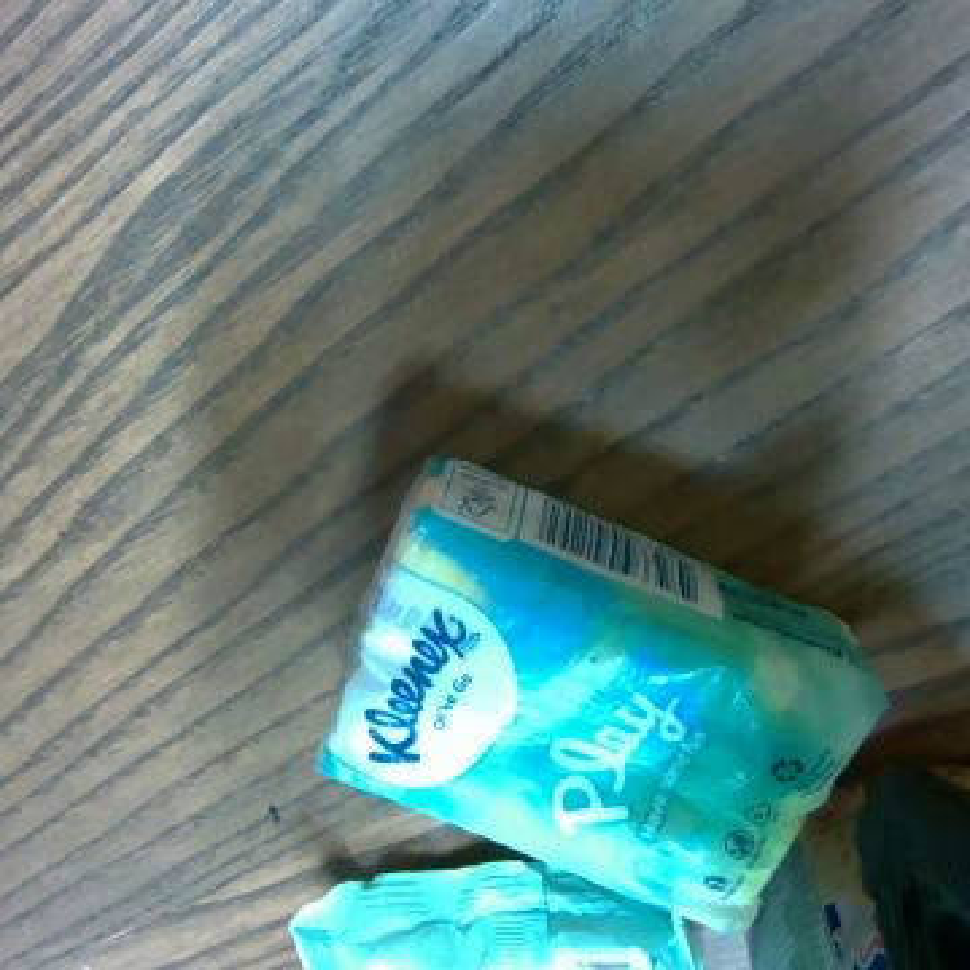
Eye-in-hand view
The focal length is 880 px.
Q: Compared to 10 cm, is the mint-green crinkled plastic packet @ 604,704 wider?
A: No.
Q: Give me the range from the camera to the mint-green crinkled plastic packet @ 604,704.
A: About 5.0 in.
